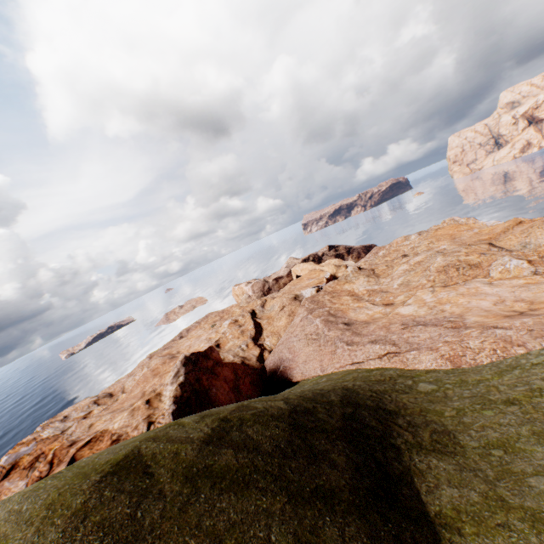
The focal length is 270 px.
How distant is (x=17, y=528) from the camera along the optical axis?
22.5ft

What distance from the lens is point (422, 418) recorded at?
13.3m

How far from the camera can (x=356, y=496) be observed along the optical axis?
8.26 meters

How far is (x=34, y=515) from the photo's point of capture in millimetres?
7051

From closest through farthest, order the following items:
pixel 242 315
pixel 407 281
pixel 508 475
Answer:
pixel 508 475, pixel 407 281, pixel 242 315

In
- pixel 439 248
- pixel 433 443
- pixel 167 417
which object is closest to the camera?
pixel 433 443

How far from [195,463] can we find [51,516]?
3.60 m

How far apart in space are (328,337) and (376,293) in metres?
12.7

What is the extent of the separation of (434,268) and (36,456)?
44176 mm

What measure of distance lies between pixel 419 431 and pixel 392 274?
115 feet

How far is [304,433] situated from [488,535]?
5.73m

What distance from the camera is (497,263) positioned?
2922 centimetres

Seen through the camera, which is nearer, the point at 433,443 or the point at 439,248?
the point at 433,443

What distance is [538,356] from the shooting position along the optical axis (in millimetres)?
16500

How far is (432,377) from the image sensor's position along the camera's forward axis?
61.6 feet

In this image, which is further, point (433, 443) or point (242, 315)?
point (242, 315)

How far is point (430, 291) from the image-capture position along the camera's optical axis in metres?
30.5

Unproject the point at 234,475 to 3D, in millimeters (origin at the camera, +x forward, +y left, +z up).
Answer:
(8344, 1160, -6245)

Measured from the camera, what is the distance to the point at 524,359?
1683 cm

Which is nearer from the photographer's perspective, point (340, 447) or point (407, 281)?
point (340, 447)

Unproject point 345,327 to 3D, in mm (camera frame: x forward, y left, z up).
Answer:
(32250, -8718, -6601)

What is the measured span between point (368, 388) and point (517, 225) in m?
39.7

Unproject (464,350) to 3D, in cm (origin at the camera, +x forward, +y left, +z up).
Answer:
(1969, -1394, -569)
